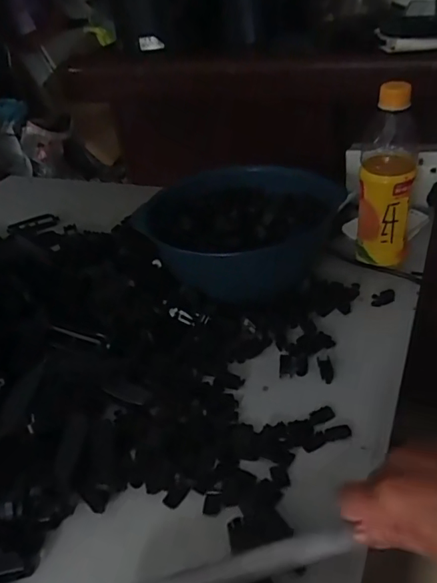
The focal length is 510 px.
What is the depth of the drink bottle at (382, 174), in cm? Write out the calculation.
Edges: (395, 80), (380, 267)
Physical size ≈ 20.6 cm
Size in pixels = sqrt((395 - 380)^2 + (267 - 80)^2) = 188 px
Depth = focal length * physical size / size in pixels = 510 * 20.6 / 188 = 55.9 cm
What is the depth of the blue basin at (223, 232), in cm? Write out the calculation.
Edges: (130, 221), (333, 221)
Physical size ≈ 23.9 cm
Size in pixels = 333 - 130 = 203 px
Depth = focal length * physical size / size in pixels = 510 * 23.9 / 203 = 60.0 cm
